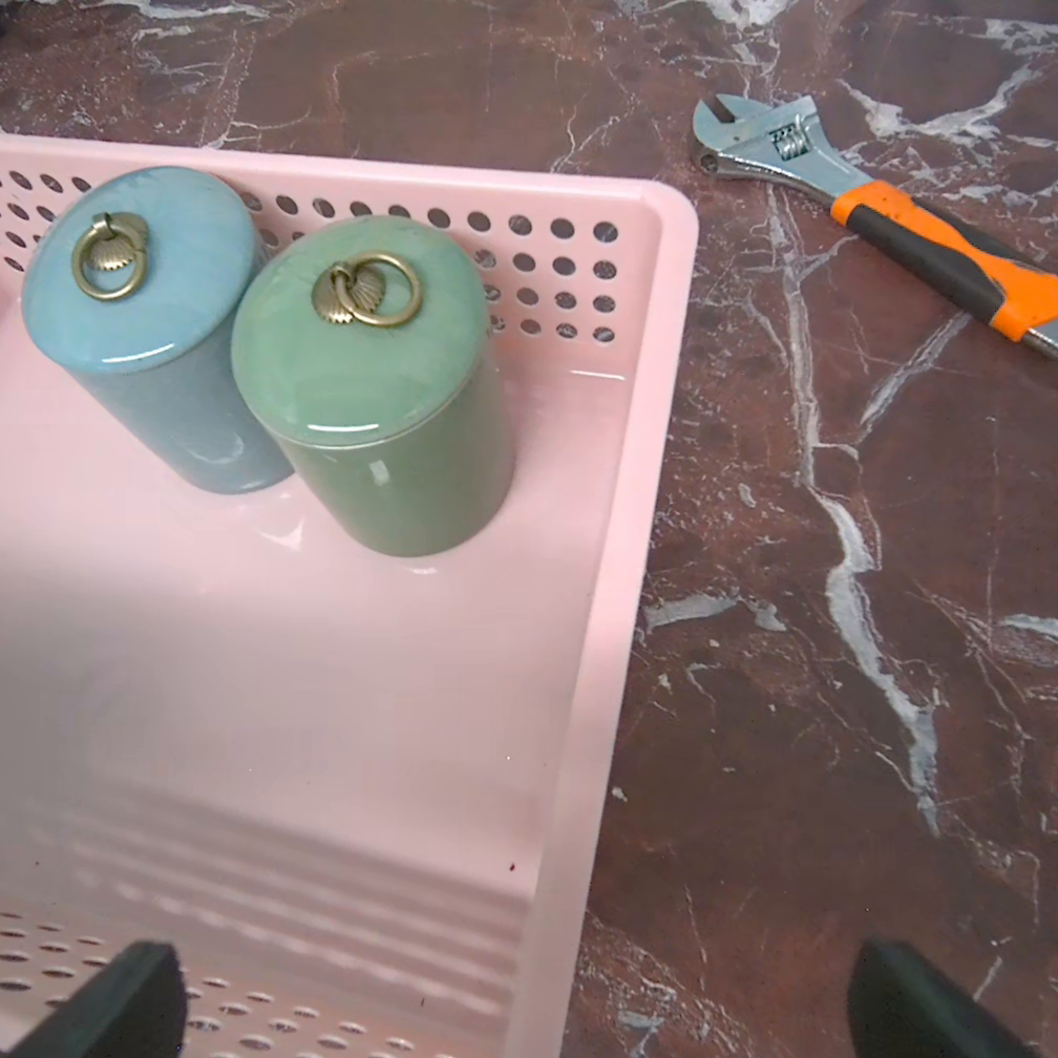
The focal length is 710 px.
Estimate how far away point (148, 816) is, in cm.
25.5
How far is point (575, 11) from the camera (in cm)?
38.8
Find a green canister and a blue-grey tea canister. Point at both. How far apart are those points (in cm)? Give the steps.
Green canister: pixel (364, 371), depth ≈ 20.1 cm
Blue-grey tea canister: pixel (141, 271), depth ≈ 21.7 cm
Difference across the image ≈ 7.9 cm
Depth difference = 21.7 − 20.1 = 1.6 cm
Straight-line distance = √(difference across the image² + depth difference²) = √(7.9² + 1.6²) = 8.1 cm
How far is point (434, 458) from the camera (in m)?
0.222
